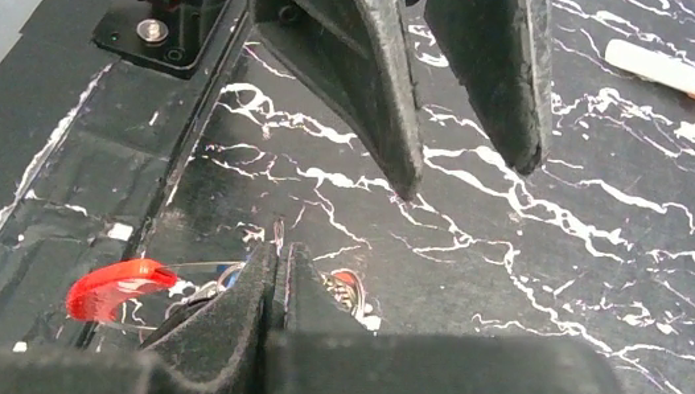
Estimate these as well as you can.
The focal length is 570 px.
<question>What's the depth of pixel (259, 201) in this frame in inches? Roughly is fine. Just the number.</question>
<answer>13</answer>
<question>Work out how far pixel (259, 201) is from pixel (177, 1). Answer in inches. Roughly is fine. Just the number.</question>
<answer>6</answer>
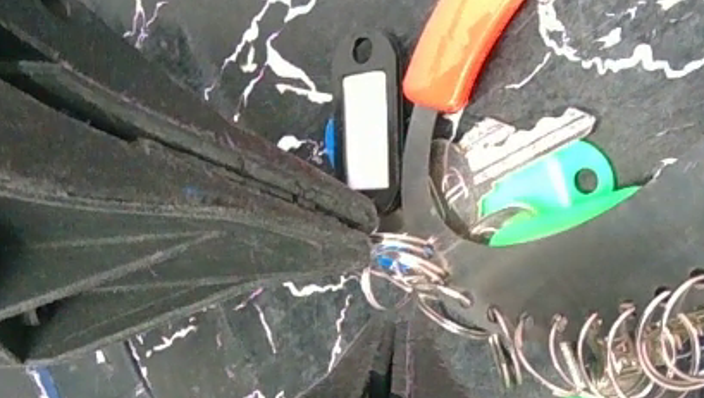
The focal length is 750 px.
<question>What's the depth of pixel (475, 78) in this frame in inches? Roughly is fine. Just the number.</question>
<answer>7</answer>
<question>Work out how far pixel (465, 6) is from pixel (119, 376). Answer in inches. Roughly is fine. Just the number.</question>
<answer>8</answer>
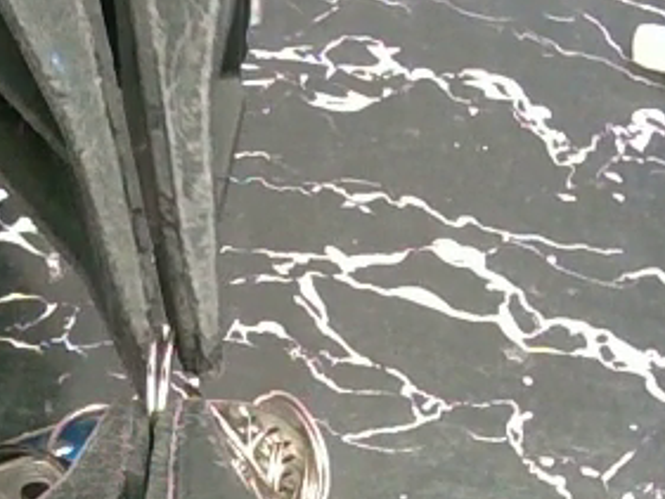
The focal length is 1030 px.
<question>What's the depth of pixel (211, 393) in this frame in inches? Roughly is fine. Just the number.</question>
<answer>13</answer>
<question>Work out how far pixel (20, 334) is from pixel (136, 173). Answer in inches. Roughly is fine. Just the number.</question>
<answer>8</answer>
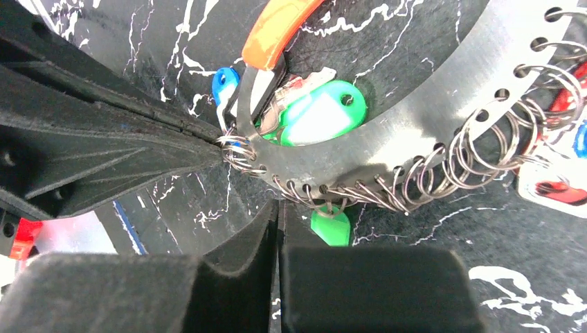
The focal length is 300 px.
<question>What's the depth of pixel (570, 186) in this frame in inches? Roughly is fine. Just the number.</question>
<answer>4</answer>
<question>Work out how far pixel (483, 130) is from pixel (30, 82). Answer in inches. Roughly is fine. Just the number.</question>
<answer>6</answer>
